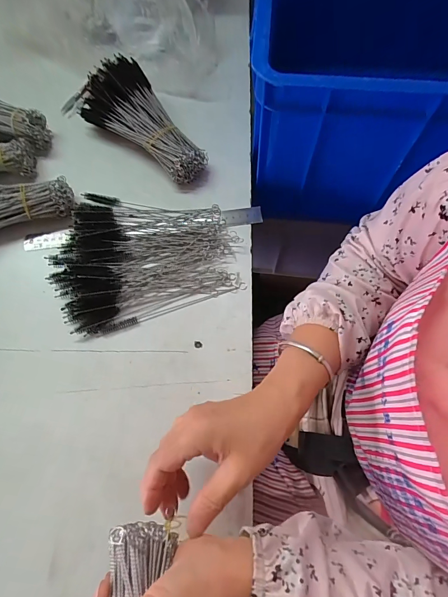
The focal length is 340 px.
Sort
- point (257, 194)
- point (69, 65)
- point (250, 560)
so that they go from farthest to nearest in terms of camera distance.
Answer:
point (69, 65)
point (257, 194)
point (250, 560)

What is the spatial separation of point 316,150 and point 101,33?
39.3 cm

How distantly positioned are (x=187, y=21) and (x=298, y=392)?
1.808 ft

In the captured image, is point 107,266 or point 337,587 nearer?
point 337,587

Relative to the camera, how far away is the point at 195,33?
0.505 metres

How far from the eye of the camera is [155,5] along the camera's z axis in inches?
19.33

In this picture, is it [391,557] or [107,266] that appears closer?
[391,557]

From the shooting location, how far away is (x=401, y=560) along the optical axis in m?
0.251

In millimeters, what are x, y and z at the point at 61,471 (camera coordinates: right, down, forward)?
(-179, 191, 373)

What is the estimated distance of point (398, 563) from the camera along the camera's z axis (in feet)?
0.820

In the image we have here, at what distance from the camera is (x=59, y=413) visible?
392mm

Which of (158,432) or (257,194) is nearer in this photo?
(158,432)

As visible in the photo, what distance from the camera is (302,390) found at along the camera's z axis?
0.282 metres

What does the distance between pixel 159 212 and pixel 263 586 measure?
1.317 feet

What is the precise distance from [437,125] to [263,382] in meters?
0.336

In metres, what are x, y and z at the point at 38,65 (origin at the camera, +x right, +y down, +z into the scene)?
(-0.321, -0.405, 0.586)

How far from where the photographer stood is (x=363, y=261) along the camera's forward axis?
0.331 meters

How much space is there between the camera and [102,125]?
0.505m

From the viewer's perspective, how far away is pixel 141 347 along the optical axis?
0.414m

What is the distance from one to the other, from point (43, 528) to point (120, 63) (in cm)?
59.7

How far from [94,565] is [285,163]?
1.692 ft

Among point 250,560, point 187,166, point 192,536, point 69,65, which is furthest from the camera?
point 69,65

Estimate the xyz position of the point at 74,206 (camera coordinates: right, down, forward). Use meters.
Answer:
(-0.203, -0.125, 0.459)
